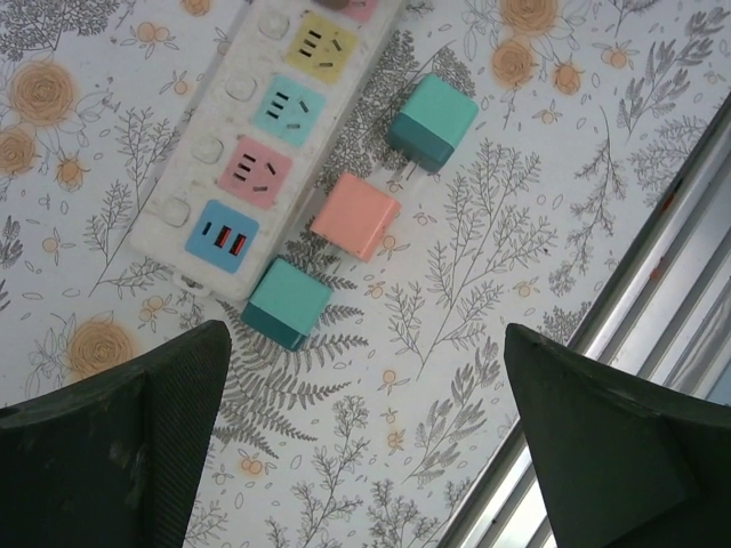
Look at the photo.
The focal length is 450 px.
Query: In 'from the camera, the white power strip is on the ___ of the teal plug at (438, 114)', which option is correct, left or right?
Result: left
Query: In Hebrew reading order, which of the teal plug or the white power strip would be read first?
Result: the teal plug
